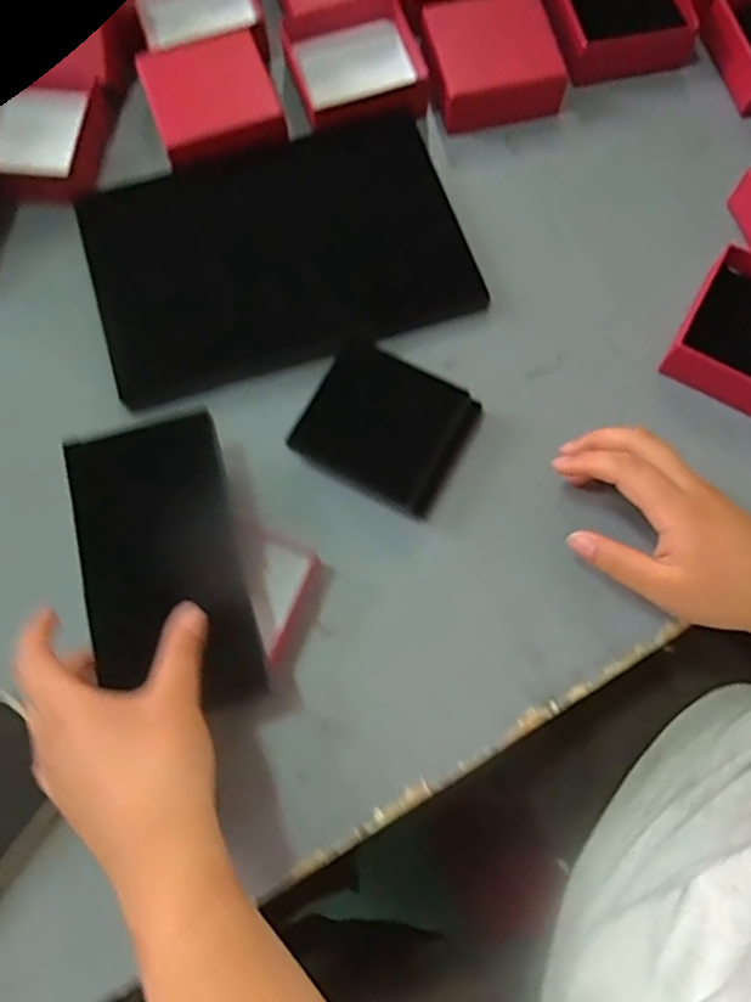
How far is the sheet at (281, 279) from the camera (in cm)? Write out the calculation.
Edges: (99, 308), (452, 206)
Real size ≈ 25.0 cm
Apparent size = √((452 − 99)² + (308 − 206)²) = 367 px
Focal length ≈ 690 px
Distance = focal length × real size ÷ apparent size = 690 × 25.0 ÷ 367 = 47.0 cm
